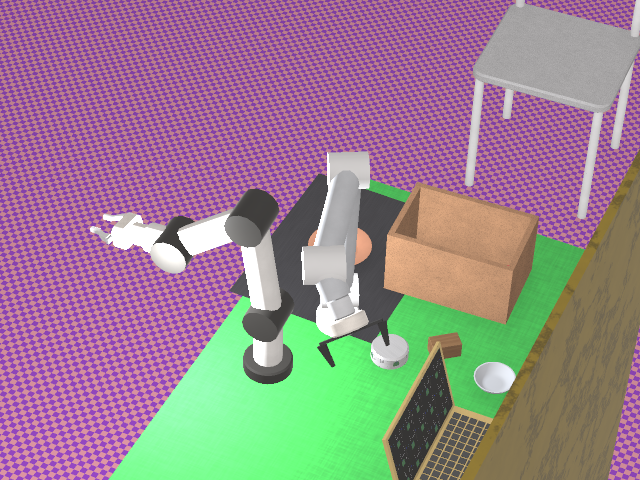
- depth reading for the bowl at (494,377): 4.0 metres
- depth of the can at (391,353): 4.0 metres
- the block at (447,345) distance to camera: 4.0 metres
